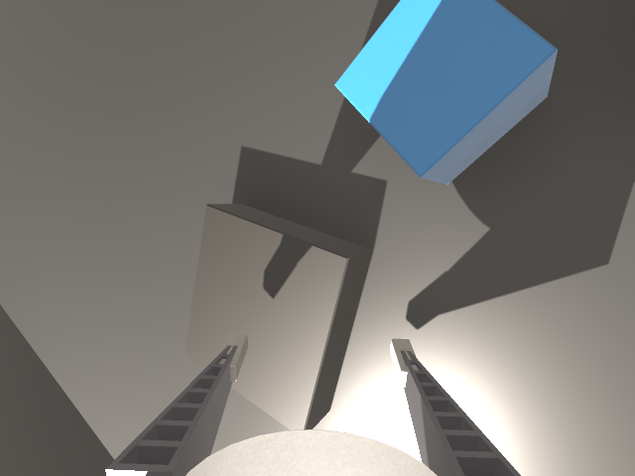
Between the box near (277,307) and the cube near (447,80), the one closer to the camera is the cube.
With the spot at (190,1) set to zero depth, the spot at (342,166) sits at -5.2 centimeters.
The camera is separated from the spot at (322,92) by 19.7 centimeters.
